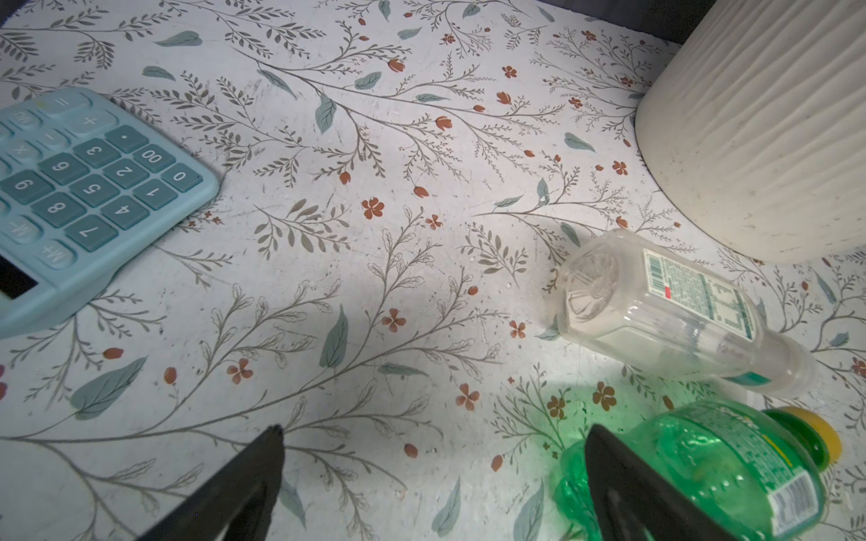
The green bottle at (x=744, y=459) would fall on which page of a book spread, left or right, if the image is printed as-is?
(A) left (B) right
B
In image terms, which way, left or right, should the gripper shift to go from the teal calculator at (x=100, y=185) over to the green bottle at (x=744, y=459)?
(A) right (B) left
A
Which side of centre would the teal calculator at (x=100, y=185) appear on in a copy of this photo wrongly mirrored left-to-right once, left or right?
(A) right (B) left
A
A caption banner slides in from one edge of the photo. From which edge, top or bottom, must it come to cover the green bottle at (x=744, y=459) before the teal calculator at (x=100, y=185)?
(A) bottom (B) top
A
